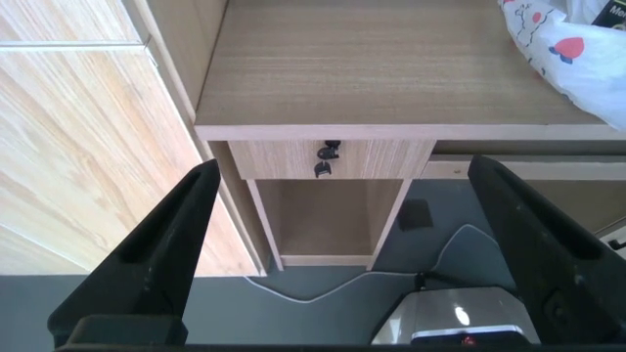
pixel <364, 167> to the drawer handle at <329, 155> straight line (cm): 9
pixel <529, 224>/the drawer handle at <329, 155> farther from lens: drawer handle at <329, 155>
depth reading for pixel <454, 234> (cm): 109
